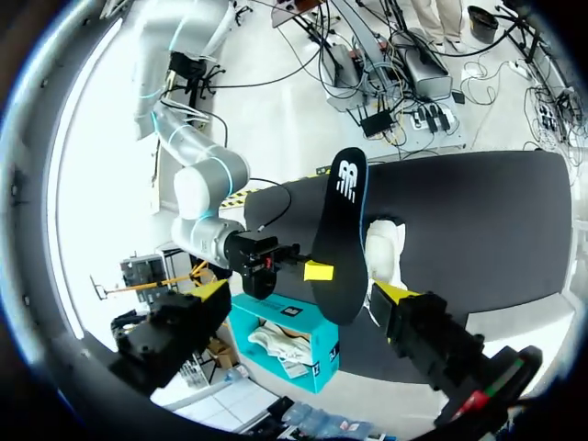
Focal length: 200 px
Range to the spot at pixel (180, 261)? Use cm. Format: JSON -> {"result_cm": 260.6}
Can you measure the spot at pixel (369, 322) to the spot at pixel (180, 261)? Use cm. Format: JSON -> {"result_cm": 299.1}
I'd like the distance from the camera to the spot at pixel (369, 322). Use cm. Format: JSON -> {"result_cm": 48.4}
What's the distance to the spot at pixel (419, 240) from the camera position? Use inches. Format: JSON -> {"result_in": 15.9}
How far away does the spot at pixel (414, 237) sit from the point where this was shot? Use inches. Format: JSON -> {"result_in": 16.1}
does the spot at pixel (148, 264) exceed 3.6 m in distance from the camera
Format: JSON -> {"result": false}
